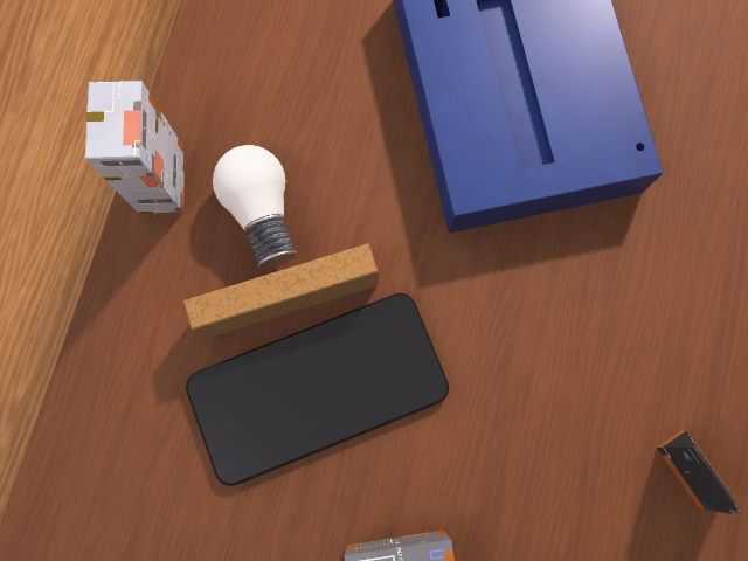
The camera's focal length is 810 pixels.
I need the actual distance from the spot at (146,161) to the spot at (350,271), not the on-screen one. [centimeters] 12.9 centimetres
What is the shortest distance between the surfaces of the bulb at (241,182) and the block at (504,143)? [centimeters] 9.5 centimetres
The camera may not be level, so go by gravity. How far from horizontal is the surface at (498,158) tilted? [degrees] 0°
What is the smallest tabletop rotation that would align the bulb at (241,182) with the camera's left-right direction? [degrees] 69°
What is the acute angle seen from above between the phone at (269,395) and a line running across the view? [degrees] 22°
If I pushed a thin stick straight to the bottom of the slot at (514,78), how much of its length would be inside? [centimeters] 0.8 centimetres
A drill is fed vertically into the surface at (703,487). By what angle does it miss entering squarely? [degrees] 90°
